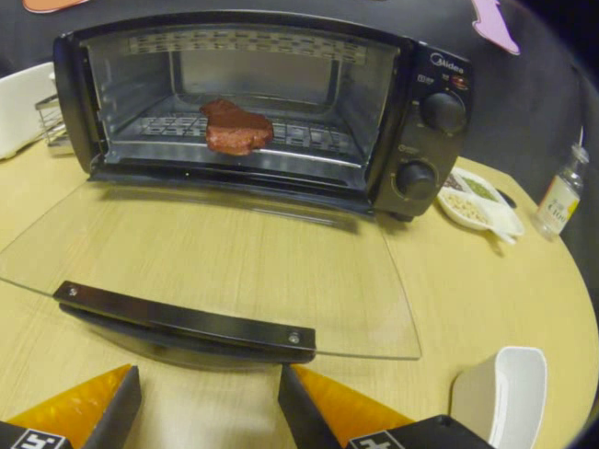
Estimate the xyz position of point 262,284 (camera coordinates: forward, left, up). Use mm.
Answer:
(200, 25, -48)

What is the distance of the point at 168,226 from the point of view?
23.3 cm

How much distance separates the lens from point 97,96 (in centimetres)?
20.0

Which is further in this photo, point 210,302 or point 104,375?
point 210,302

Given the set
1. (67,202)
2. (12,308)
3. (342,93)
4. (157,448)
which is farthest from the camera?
(342,93)

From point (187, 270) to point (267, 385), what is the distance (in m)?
0.108

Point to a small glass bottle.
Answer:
[563, 193]

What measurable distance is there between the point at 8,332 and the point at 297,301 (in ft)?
0.680

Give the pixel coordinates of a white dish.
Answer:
[505, 404]

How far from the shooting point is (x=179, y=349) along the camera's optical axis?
12.1 cm

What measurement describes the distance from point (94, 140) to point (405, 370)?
335 millimetres

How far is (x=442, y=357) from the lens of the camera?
6.93 inches

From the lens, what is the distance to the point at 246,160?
0.874 feet

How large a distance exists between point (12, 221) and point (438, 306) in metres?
0.418

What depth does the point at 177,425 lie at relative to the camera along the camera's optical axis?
106 mm

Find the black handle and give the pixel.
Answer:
(184, 323)

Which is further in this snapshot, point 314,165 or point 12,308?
point 314,165

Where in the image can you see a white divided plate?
[477,196]

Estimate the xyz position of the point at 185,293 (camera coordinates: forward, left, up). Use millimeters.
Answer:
(180, 74, -52)

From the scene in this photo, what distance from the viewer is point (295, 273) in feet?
0.708

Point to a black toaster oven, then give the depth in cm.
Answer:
[427,132], 21.3 cm

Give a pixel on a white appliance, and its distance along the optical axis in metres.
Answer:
[5,112], 0.252 metres

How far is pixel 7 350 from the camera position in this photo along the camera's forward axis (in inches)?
3.98
